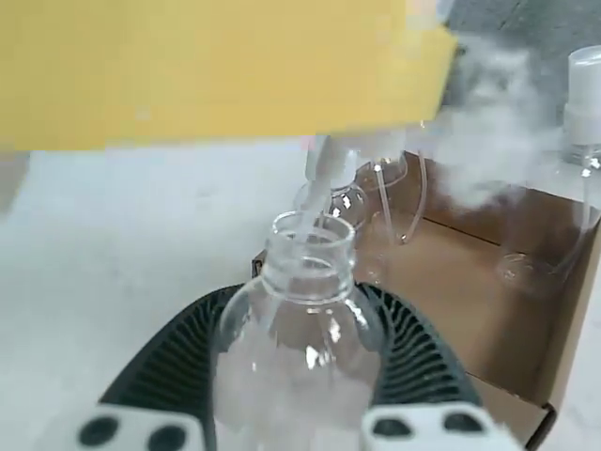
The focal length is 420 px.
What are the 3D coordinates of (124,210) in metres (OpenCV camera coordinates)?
(-0.153, -0.012, 0.354)

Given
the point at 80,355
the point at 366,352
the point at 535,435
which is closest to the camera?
the point at 366,352

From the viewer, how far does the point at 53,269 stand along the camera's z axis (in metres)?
0.302

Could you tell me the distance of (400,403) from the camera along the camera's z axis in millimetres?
83

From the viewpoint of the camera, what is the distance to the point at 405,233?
0.324 meters

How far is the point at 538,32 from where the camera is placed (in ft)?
1.305

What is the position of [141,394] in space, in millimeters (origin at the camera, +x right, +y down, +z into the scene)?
(-32, 32, 82)

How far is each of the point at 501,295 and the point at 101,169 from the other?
0.360 m

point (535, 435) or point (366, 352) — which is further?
point (535, 435)

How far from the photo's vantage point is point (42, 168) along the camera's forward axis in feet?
1.334

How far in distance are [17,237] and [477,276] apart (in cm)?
34.5

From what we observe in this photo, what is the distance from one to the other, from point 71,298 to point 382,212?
23.0 centimetres

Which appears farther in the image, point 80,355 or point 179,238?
point 179,238

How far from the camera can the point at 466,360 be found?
9.46 inches

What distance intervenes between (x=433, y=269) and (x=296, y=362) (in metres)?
0.214

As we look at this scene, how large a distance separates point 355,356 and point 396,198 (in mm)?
244

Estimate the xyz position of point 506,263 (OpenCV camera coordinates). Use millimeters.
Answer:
(139, 26, 298)

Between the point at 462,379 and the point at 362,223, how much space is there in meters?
0.240

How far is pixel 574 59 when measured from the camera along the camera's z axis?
0.644 ft

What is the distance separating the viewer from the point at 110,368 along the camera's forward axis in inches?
9.50

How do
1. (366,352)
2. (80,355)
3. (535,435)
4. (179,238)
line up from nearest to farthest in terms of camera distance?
1. (366,352)
2. (535,435)
3. (80,355)
4. (179,238)

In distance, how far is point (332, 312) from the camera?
0.104 m

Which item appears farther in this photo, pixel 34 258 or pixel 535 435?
pixel 34 258
